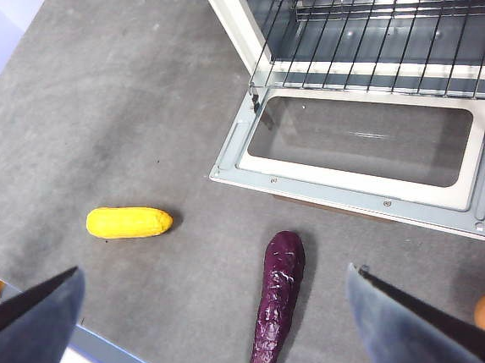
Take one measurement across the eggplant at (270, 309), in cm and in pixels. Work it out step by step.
Actual span ≈ 3.4 cm
Opposite edges: (258, 308), (292, 313)
Span in pixels = √((292 − 258)² + (313 − 308)²) = 34 px
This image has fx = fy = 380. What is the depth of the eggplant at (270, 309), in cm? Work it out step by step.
Depth = focal length × actual span / span in pixels = 380 × 3.4 / 34 = 38.0 cm
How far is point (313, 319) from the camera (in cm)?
39.7
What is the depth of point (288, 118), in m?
0.504
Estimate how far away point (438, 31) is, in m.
0.423
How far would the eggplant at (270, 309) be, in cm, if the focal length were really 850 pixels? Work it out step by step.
Depth = focal length × actual span / span in pixels = 850 × 3.4 / 34 = 85.0 cm
